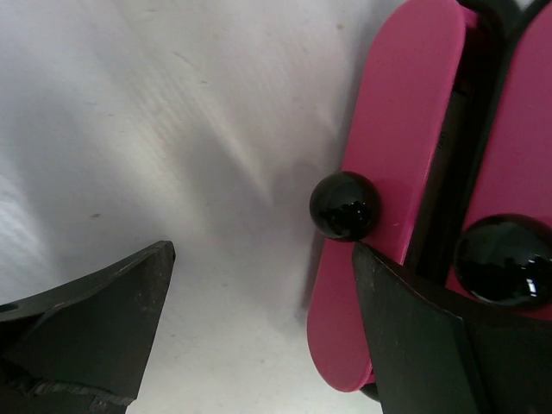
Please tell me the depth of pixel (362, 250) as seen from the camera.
0.136 m

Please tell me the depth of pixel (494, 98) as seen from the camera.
0.115 m

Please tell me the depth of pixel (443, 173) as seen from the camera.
0.141 m

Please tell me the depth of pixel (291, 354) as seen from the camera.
0.202 m

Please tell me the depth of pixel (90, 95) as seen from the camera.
0.121 m

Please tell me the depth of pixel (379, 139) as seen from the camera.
0.144 m

